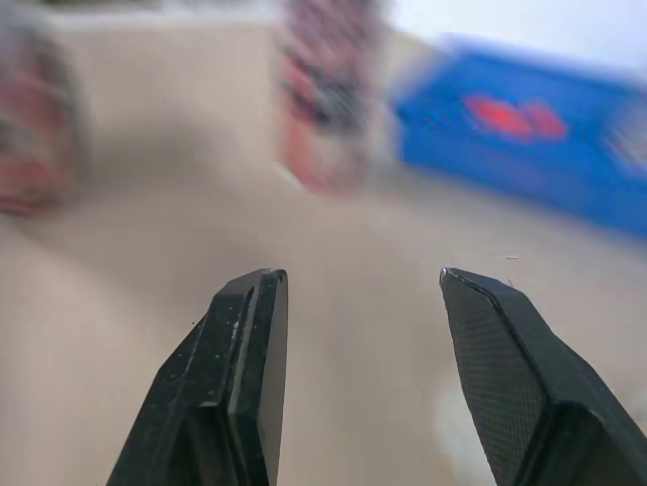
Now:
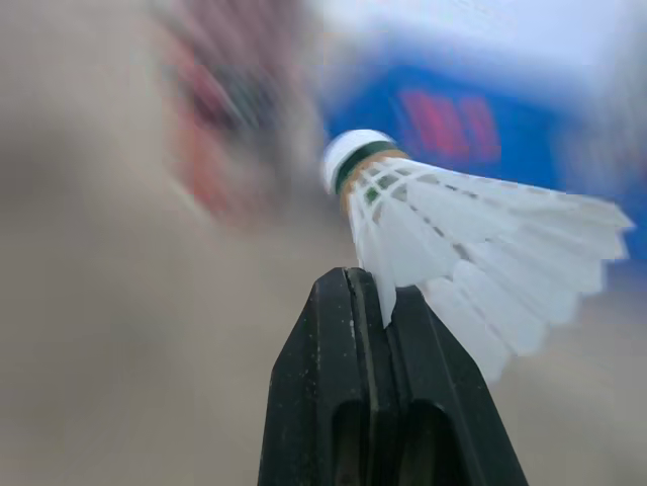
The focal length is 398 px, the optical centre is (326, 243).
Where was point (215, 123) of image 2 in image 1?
[314, 119]
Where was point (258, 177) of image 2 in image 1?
[344, 161]
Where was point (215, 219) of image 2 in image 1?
[311, 196]
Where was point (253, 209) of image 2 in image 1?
[340, 187]
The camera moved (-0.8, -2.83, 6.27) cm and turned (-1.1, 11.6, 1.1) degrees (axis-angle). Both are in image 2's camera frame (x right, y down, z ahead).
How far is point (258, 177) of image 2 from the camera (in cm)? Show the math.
Match in image 1: (344, 161)
Lens distortion: small
With the camera's turn undone = (344, 161) rotated by (1.1, -11.6, -1.1) degrees = (261, 152)
Parallax in y = 152 − 177 = -25 px
Pixels from centre = 152 − 243 = -91 px
Depth = (focal length × move down − pixels from centre × move ahead) / parallax = (398 × (-2.83) − (-91) × 6.27) / (-25) = (-1126.34 − (-570.57)) / (-25) = -555.77 / (-25) = 22.2 cm
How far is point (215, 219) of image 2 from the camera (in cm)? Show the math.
Match in image 1: (311, 196)
Lens distortion: small
With the camera's turn undone = (311, 196) rotated by (1.1, -11.6, -1.1) degrees = (227, 188)
Parallax in y = 188 − 219 = -31 px
Pixels from centre = 188 − 243 = -55 px
Depth = (focal length × move down − pixels from centre × move ahead) / parallax = (398 × (-2.83) − (-55) × 6.27) / (-31) = (-1126.34 − (-344.85)) / (-31) = -781.49 / (-31) = 25.2 cm
